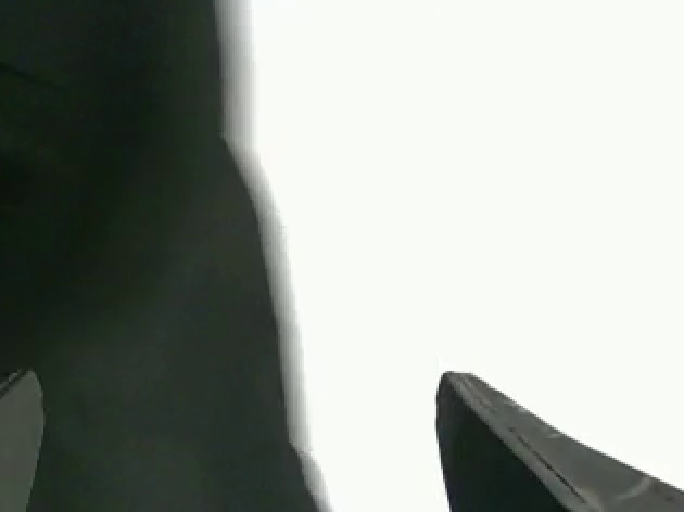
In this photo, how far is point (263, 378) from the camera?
28.7 centimetres

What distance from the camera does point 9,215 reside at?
0.21 meters

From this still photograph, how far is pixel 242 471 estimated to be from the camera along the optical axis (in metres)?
0.27

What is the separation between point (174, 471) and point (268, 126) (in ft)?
0.43

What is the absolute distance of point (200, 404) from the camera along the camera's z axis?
0.26 metres

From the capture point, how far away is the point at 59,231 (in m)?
0.22

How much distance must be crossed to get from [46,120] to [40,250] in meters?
0.04

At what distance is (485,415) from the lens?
123 mm

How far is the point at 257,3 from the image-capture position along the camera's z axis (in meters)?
0.31

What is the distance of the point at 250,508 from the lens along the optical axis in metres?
0.28

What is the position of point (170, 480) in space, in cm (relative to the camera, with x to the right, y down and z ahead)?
(-5.2, 6.8, 25.0)

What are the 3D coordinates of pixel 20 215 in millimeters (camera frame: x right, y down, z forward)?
(-80, -10, 208)

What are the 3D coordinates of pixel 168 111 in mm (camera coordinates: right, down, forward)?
(-51, -42, 250)

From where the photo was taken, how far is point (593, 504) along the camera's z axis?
0.289 ft
